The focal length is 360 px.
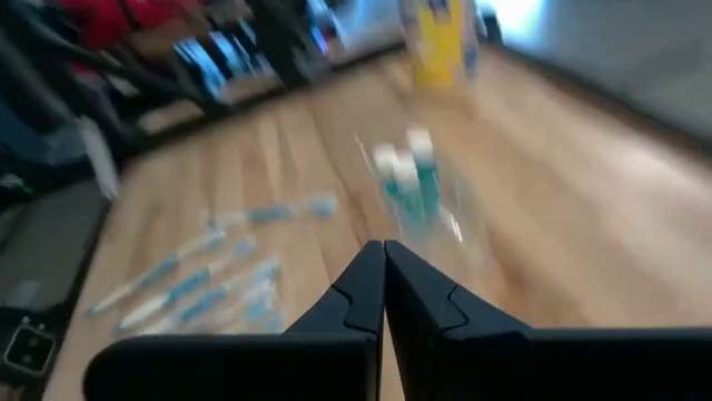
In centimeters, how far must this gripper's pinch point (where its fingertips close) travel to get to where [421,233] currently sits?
28.9

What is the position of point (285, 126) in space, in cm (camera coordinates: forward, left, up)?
(64.5, 12.3, 12.5)

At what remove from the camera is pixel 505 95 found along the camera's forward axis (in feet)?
1.760

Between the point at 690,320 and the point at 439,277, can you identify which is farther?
the point at 690,320

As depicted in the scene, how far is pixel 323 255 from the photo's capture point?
0.406 metres

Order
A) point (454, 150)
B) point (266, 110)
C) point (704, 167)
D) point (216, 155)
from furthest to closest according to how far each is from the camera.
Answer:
1. point (266, 110)
2. point (216, 155)
3. point (454, 150)
4. point (704, 167)

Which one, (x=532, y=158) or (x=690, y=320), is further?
(x=532, y=158)

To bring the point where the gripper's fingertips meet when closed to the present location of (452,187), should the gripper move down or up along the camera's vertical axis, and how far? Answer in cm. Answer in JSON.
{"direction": "up", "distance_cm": 2.9}

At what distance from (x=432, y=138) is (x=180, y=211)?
385 mm

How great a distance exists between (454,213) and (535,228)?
0.271 feet

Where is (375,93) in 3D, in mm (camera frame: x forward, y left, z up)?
(648, -38, 185)

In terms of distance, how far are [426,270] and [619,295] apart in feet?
0.965

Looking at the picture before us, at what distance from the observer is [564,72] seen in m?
0.522

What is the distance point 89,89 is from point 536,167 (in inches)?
28.12

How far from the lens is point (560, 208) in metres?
0.367

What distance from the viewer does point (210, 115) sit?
718 millimetres

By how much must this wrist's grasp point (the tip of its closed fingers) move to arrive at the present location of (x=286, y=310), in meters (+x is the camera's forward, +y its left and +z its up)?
(0.254, 0.079, -0.096)

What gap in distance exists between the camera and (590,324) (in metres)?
0.281

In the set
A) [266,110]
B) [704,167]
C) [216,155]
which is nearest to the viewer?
[704,167]

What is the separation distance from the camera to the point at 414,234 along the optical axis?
0.392 m

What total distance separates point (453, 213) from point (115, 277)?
1.423ft

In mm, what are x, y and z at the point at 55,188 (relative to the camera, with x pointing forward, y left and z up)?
(708, 594, 15)

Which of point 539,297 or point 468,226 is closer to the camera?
point 539,297

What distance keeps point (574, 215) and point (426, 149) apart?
6.32 inches

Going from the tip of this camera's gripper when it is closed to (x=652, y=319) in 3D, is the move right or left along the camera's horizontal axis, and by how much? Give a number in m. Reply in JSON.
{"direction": "right", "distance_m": 0.217}

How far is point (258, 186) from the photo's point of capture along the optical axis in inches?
21.00

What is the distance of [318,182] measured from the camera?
50.6 cm
